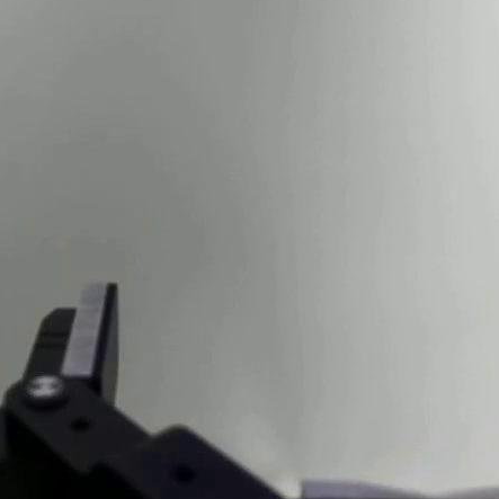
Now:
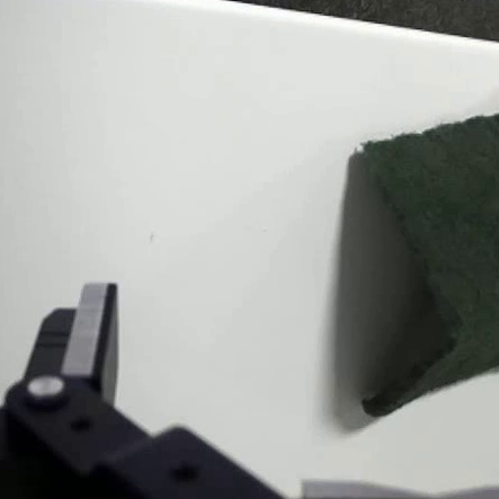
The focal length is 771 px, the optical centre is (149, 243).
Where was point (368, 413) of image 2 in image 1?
out of view
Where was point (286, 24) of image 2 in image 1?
out of view
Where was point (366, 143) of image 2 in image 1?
out of view
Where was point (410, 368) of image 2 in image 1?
out of view
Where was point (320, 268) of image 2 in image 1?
out of view
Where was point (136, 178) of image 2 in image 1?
out of view
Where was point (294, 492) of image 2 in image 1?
out of view
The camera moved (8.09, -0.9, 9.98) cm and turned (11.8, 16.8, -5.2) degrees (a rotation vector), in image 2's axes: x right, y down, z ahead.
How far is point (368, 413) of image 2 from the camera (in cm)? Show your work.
Match in image 1: out of view, so can't triangulate
Depth by eye ≈ 33.7 cm
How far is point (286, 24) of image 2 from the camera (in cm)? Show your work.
Match in image 1: out of view, so can't triangulate
Depth by eye ≈ 27.2 cm
